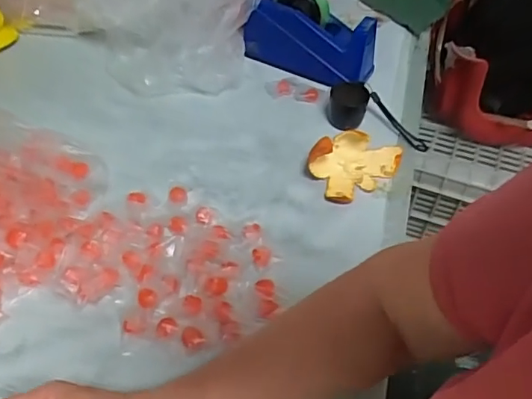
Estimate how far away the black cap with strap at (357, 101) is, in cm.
69.1
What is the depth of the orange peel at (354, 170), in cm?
61.8
